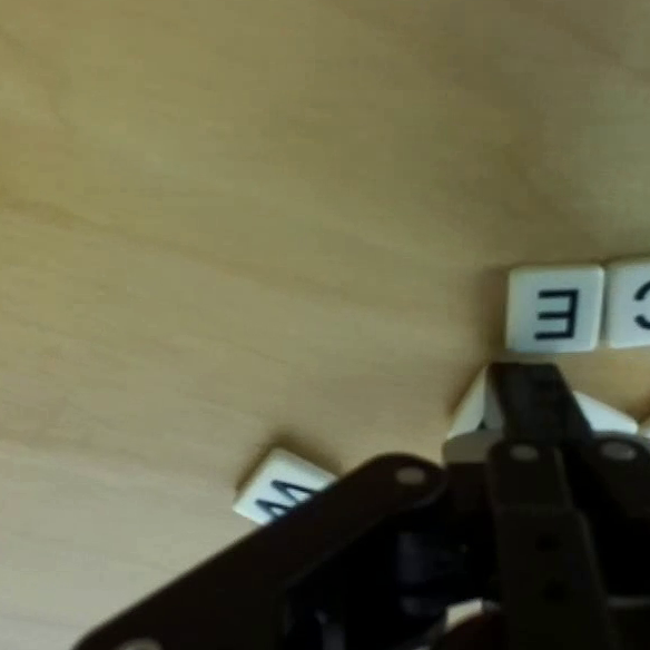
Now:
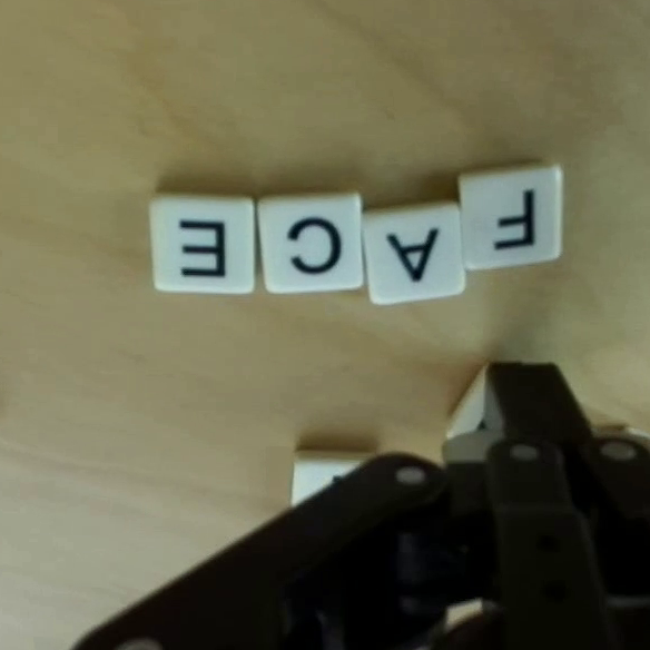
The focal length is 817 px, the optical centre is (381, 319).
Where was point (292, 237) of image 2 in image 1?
[637, 298]
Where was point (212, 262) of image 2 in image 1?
[563, 325]
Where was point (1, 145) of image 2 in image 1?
[384, 236]
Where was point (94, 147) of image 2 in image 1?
[463, 231]
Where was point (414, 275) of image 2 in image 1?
out of view
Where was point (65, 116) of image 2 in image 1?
[441, 206]
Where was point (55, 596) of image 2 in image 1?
hidden
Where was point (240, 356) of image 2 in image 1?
hidden
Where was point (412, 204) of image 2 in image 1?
out of view
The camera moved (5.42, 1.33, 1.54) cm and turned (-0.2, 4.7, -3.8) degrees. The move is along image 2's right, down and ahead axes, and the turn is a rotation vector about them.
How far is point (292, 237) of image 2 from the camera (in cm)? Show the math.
Same point in image 1: (637, 298)
Lens distortion: small
Without the rotation = (637, 298) rotated by (0.2, -4.7, 3.8) degrees = (566, 310)
Shift in x = 566 - 292 = 274 px
Pixels from centre = 566 - 381 = 185 px
Depth = (focal length · move right - pixels from centre · move ahead) / shift = (817 · 5.42 - 185 · 1.54) / 274 = (4428.14 - 284.9) / 274 = 4143.24 / 274 = 15.1 cm
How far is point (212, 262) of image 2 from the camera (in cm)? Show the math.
Same point in image 1: (563, 325)
Lens distortion: small
Without the rotation = (563, 325) rotated by (0.2, -4.7, 3.8) degrees = (493, 332)
Shift in x = 493 - 212 = 281 px
Pixels from centre = 493 - 381 = 112 px
Depth = (focal length · move right - pixels from centre · move ahead) / shift = (817 · 5.42 - 112 · 1.54) / 281 = (4428.14 - 172.48) / 281 = 4255.66 / 281 = 15.1 cm
